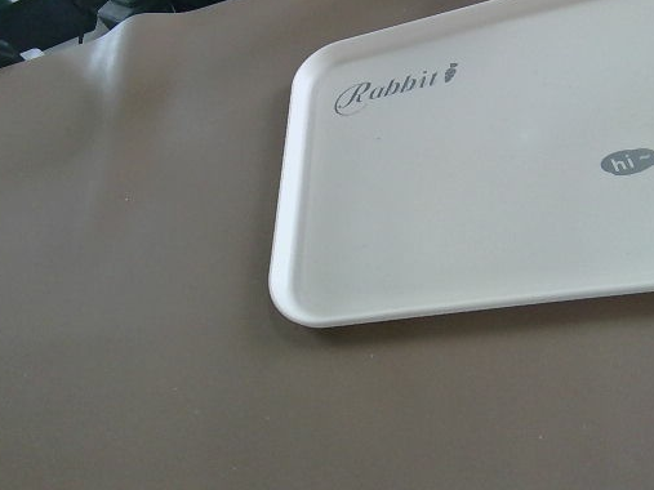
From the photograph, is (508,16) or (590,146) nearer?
(590,146)

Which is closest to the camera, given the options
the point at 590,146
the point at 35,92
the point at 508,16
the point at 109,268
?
the point at 590,146

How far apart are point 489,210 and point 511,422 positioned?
11.5 centimetres

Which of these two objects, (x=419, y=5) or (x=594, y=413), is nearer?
(x=594, y=413)

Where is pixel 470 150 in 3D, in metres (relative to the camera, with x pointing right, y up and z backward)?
(0.086, 0.057, -0.355)

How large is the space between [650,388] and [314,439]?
16.0 cm

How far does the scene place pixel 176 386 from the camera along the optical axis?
35.4 cm

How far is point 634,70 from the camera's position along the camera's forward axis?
1.106 ft

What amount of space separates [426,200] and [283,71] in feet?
0.59

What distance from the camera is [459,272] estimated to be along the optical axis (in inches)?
12.54

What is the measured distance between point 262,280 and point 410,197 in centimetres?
10.3

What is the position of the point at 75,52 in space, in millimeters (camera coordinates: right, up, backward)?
(-248, 191, -593)

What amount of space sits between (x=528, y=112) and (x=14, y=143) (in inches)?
17.73

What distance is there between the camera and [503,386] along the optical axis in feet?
0.93

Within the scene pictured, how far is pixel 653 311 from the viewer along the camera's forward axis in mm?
272

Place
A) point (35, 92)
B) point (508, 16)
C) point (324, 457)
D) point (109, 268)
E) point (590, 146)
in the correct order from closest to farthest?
point (324, 457) < point (590, 146) < point (508, 16) < point (109, 268) < point (35, 92)

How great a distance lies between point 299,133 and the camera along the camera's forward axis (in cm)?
40.8

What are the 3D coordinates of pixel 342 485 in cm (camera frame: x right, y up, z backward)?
(0.8, -11.5, -29.0)

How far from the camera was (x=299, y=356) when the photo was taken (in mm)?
332

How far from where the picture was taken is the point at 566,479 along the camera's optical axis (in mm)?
254

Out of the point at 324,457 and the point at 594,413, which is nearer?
the point at 594,413

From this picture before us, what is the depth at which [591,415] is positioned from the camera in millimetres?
262

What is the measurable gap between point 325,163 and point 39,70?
375mm
